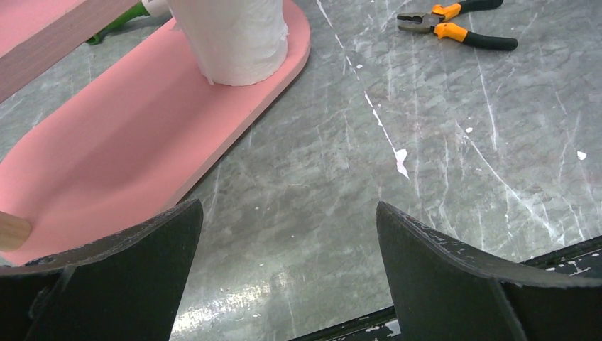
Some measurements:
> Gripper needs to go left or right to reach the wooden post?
left
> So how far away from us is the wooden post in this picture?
257 mm
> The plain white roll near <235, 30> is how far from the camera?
267 mm
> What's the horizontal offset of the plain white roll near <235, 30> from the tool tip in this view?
left by 52 mm
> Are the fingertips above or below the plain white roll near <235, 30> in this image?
below
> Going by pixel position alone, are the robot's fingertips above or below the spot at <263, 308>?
above
